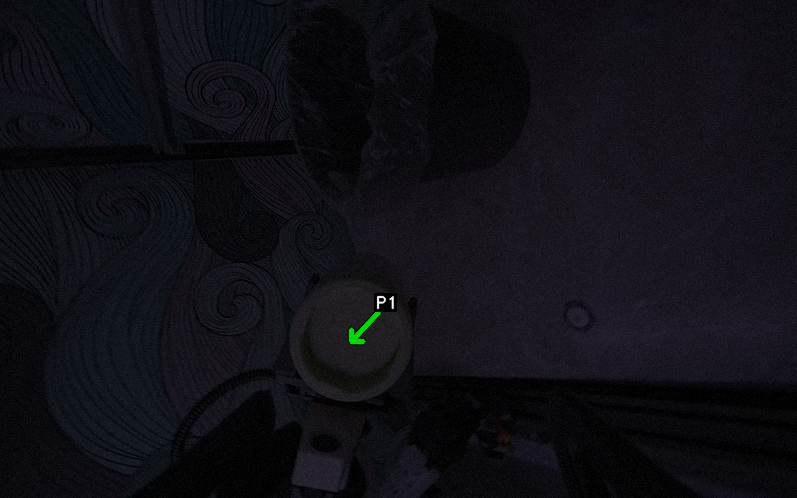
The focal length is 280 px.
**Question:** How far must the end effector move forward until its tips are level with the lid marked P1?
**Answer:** Approx. 0.078 m.

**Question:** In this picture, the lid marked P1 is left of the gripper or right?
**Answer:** From what I can see, left.

